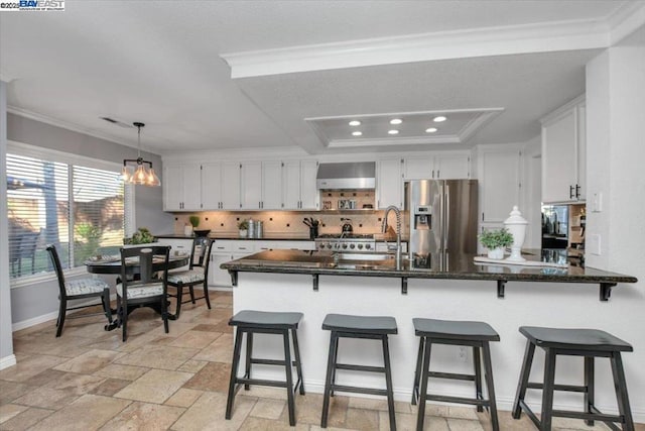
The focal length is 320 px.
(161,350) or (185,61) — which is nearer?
(185,61)

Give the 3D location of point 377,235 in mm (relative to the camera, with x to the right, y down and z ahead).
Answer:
(902, 331, 5188)

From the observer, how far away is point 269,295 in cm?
242

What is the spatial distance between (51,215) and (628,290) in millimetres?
5681

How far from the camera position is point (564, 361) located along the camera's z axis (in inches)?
83.5

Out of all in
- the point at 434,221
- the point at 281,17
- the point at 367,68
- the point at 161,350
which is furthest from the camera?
the point at 434,221

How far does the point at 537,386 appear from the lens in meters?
1.99

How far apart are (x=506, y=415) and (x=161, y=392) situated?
242 centimetres

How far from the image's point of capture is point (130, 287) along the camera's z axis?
11.4ft

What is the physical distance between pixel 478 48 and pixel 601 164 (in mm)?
1092

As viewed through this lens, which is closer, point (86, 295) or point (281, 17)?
point (281, 17)

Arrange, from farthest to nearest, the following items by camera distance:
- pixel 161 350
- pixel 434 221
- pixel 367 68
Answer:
1. pixel 434 221
2. pixel 161 350
3. pixel 367 68

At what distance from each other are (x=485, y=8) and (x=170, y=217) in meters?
5.90

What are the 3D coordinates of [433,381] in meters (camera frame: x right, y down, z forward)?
(0.79, 1.17, 2.24)

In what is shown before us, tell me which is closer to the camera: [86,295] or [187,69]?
[187,69]

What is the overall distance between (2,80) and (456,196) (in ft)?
16.6

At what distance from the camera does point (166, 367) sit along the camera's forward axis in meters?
2.71

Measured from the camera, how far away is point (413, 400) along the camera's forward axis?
7.21ft

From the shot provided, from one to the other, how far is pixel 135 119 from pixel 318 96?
8.28ft

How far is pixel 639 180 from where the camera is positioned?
6.45 ft

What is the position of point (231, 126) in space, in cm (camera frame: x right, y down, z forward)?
(-120, -117, 417)

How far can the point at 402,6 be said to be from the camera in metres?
1.78

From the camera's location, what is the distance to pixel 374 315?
2277 millimetres
